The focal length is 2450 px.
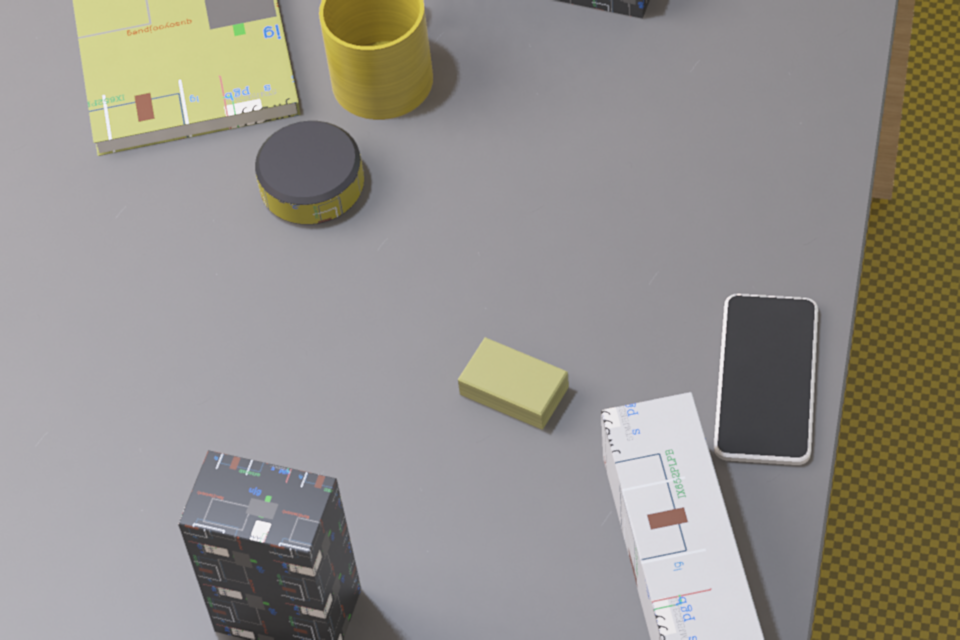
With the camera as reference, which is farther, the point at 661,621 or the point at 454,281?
the point at 454,281

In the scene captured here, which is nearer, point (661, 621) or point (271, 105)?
point (661, 621)

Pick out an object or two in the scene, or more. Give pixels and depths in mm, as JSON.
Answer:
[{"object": "box", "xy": [270, 550], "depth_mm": 1621}, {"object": "phone", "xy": [766, 380], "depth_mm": 1837}]

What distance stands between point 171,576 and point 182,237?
1.011ft

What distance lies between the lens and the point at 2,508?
1.83 metres

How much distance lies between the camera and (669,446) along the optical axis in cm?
174.0

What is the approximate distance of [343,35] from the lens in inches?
79.96

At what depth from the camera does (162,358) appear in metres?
1.90

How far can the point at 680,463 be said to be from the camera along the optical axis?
1.73 metres

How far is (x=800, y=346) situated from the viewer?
1852 mm

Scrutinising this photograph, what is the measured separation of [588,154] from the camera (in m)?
1.98

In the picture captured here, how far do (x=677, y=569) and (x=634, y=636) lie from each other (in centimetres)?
7.7

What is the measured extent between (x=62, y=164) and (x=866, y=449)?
3.276 feet

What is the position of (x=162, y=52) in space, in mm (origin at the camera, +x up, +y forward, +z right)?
(224, 2049, -266)

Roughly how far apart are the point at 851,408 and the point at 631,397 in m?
0.84

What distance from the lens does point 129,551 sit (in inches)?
70.87

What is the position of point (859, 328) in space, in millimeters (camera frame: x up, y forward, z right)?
(-9, 2696, 418)

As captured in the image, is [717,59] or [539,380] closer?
[539,380]
